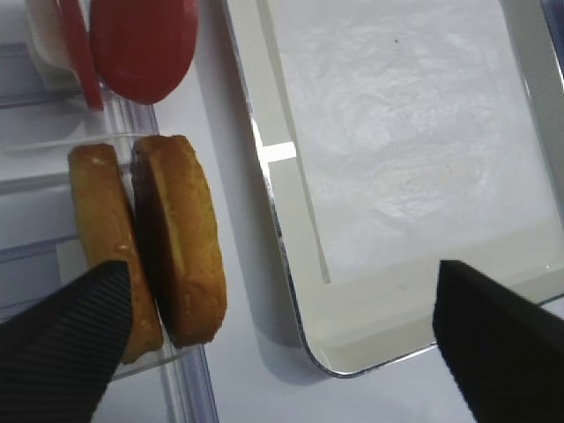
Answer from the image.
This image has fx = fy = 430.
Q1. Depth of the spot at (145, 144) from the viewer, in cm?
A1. 17.4 cm

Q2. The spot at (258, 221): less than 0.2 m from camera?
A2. no

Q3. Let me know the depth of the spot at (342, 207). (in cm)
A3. 28.9 cm

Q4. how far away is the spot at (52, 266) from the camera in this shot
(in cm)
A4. 23.5 cm

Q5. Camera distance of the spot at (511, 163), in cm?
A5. 33.7 cm

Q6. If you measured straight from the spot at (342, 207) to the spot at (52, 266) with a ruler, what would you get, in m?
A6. 0.176 m

